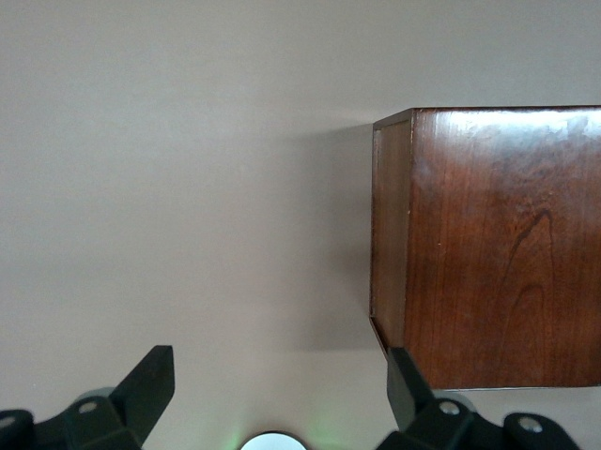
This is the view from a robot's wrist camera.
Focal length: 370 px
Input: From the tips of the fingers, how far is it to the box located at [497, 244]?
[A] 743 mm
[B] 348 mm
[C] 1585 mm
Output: [B]
